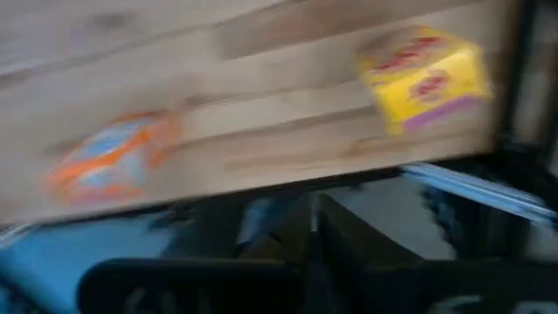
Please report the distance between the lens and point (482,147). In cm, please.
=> Its depth is about 35.9 centimetres.
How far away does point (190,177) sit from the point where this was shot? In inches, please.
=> It's 16.2 inches away.
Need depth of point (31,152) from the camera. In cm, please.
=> It's 40.4 centimetres away.
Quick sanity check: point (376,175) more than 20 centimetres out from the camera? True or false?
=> true
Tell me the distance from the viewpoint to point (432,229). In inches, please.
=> 17.4 inches or so.
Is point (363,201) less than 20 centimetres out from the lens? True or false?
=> false
